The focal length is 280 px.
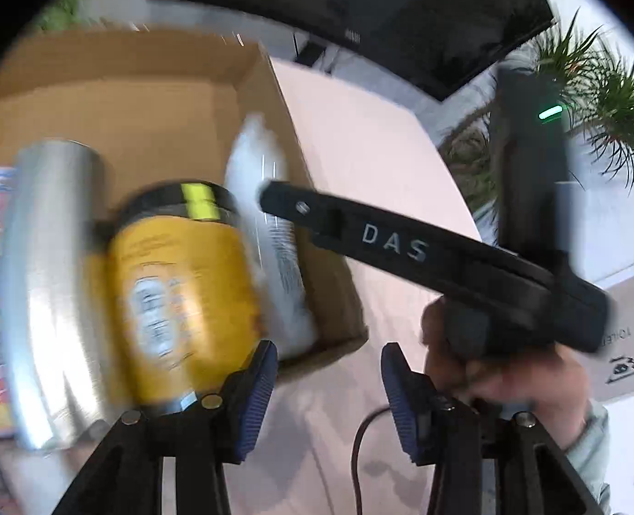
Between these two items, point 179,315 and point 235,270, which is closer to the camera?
point 179,315

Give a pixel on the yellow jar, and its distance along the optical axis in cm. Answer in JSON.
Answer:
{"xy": [180, 286], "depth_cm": 11.3}

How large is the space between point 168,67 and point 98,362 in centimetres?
32.4

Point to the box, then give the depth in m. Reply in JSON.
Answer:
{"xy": [143, 62], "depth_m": 0.219}

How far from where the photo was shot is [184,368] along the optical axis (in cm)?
10.2

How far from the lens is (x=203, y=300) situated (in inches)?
4.62

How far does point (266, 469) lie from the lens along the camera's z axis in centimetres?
16.9

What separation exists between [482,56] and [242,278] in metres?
1.12

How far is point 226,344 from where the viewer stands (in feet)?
0.39

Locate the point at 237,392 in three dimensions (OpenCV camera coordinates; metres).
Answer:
(-0.026, 0.043, 0.081)

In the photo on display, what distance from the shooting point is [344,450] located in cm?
21.1

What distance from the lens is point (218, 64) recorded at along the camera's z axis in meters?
0.27

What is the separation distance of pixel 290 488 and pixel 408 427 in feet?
0.57

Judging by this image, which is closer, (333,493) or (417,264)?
(417,264)

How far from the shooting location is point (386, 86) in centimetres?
103.8

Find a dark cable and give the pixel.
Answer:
(354, 461)

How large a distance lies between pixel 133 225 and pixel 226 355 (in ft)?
0.25

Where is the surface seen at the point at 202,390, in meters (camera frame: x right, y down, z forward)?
(-0.049, 0.055, 0.102)

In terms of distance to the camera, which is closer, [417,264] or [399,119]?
[417,264]

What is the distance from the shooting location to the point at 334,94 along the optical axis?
1.538 ft
